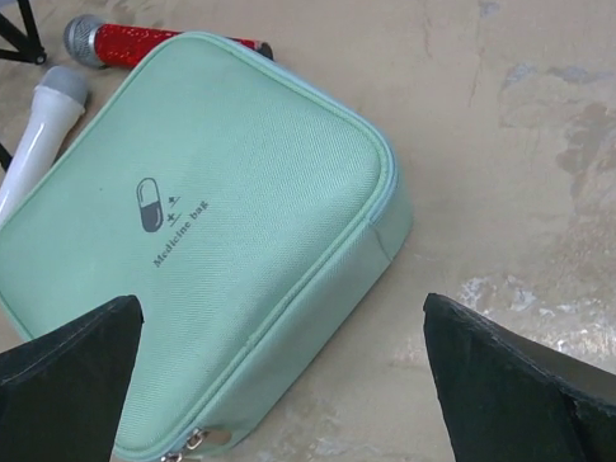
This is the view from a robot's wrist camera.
Query: the camera and pixel (593, 23) more than 60 cm apart?
Result: No.
Query: Based on this photo, what's the distance between pixel (593, 23) and pixel (385, 451)? Measure in centimeters.
Result: 35.2 cm.
Query: Need depth of pixel (375, 375) from the camera. Measure in centimeters.
Result: 34.4 cm.
Query: Could you check which is nearer to the camera, pixel (236, 150) or pixel (66, 112)?
Result: Pixel (236, 150).
Query: At what distance from the camera does pixel (245, 152) appear? Measure in centimeters.
Result: 32.1 cm.
